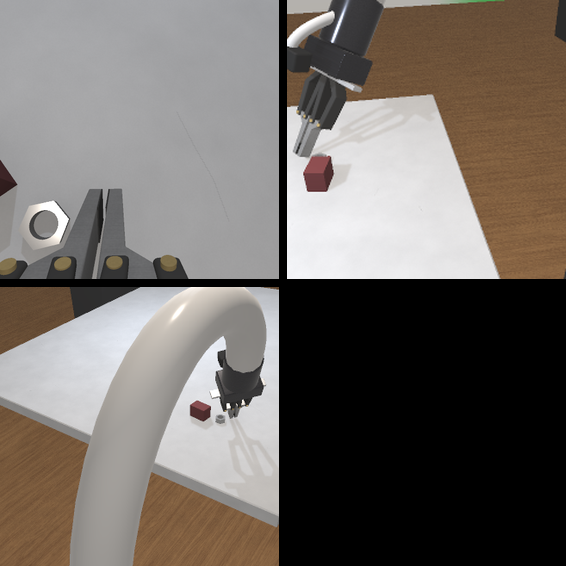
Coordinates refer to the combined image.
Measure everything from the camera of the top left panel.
I'd like the distance from the camera to the nut at (x=29, y=225). Use m. A rough figure will do. Answer: Approx. 0.11 m
Point (x=22, y=175) closer than point (x=1, y=24)? Answer: Yep
how far away is point (x=90, y=126) from the camera in this shot
Use m. A rough figure will do. Answer: Approx. 0.14 m
